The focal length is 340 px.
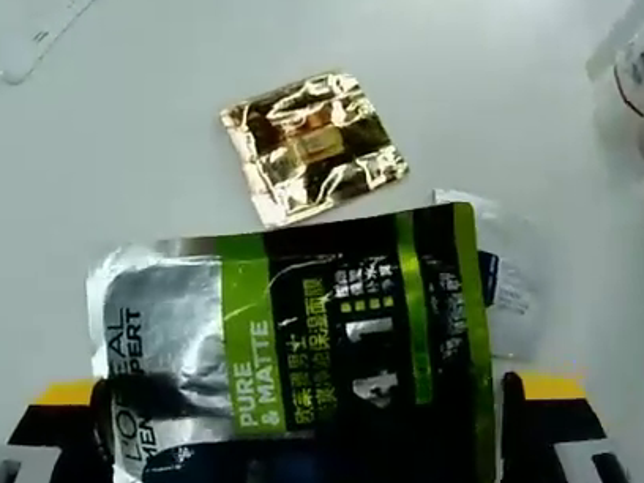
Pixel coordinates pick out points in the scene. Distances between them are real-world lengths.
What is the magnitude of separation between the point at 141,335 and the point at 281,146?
94 mm

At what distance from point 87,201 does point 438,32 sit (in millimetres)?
205

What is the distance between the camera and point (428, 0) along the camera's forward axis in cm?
16.4

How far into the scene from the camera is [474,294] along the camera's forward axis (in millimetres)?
120

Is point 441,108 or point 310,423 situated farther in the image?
point 441,108

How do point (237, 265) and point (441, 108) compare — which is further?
point (441, 108)

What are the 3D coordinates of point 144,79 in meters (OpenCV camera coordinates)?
(-0.092, -0.084, 0.142)

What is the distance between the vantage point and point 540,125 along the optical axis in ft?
0.48

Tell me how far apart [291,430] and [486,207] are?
11.8 cm

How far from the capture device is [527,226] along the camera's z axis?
0.13 m

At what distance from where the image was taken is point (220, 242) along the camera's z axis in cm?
12.1

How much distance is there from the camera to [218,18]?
15.3 centimetres

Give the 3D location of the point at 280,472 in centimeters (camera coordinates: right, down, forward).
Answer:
(-1.4, 8.4, 10.0)

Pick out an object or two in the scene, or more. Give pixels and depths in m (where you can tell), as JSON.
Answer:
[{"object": "clear wrapper", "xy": [501, 262]}, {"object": "crumpled gold foil packet", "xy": [311, 146], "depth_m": 0.133}, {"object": "round white table", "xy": [109, 21], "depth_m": 0.155}]

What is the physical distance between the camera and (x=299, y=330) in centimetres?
11.4

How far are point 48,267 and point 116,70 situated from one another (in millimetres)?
113

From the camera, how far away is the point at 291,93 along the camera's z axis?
14.0cm
